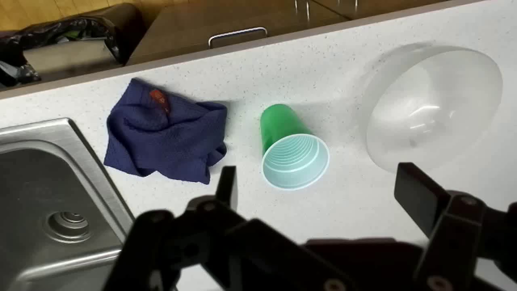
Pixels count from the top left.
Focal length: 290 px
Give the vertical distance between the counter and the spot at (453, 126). Approx. 52 mm
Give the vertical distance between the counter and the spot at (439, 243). Approx. 365 mm
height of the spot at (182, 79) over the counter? Approx. 0 mm
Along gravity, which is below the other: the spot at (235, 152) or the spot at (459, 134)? The spot at (235, 152)
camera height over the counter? Approx. 409 mm
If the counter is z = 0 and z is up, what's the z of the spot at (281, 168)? Approx. 83 mm
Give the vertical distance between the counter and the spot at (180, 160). Approx. 47 mm
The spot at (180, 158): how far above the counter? Approx. 49 mm
